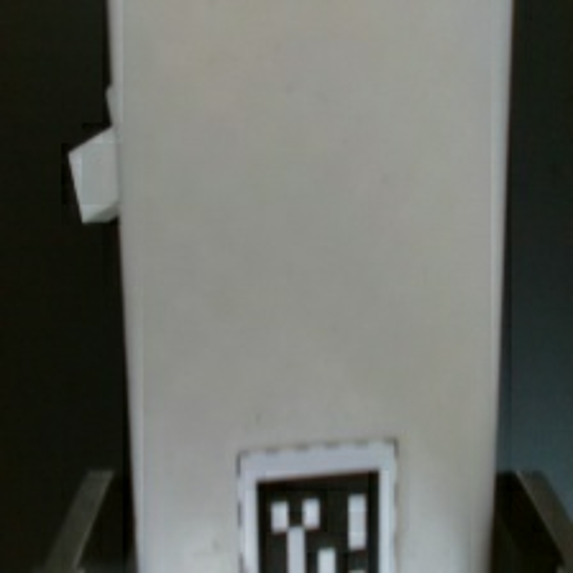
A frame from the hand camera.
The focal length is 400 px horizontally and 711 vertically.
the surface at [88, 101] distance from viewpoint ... 223 millimetres
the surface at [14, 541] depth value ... 237 millimetres
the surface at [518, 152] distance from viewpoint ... 228 millimetres
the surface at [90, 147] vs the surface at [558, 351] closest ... the surface at [90, 147]
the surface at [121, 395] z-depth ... 234 millimetres
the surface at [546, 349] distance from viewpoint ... 235 millimetres
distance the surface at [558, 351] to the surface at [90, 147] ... 261 millimetres
